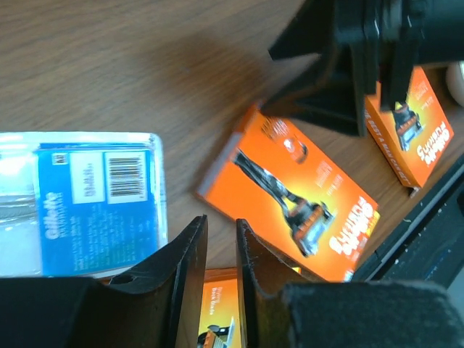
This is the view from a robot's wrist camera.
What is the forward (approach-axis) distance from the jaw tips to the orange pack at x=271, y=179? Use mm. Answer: The orange pack at x=271, y=179 lies ahead of the gripper tips, along the gripper axis, by 78 mm.
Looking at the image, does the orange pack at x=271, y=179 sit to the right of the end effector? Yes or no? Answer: Yes.
